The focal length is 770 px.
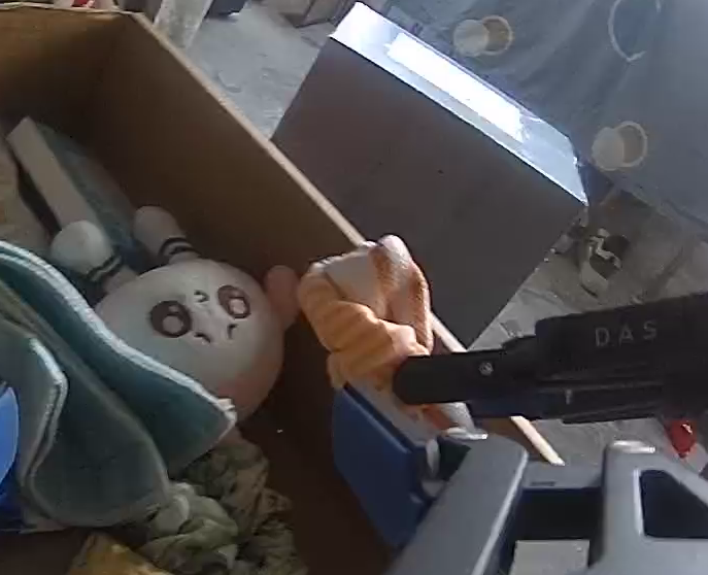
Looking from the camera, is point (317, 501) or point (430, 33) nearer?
point (317, 501)

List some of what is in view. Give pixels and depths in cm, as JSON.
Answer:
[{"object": "white plush doll", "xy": [195, 328], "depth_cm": 34.4}, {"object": "teal towel", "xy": [56, 349], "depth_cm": 29.0}]

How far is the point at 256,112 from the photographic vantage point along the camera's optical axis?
189.7 centimetres

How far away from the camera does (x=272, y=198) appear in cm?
41.6

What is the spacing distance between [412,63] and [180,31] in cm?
74.4

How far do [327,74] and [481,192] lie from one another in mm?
343

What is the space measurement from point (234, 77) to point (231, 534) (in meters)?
1.800

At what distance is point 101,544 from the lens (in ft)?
0.960

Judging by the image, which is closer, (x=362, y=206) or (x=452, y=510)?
(x=452, y=510)

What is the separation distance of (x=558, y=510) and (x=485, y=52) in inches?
96.37

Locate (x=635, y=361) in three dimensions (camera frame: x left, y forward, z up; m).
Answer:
(-0.091, 0.235, -0.024)

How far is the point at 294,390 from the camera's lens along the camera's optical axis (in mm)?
418

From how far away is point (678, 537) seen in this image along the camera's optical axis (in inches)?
3.42

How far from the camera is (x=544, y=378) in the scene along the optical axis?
0.801ft

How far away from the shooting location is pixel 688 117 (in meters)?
2.062

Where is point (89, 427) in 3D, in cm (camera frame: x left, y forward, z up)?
(10.6, 29.7, -5.8)

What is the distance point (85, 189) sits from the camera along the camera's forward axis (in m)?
0.410

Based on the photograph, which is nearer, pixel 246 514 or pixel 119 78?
pixel 246 514
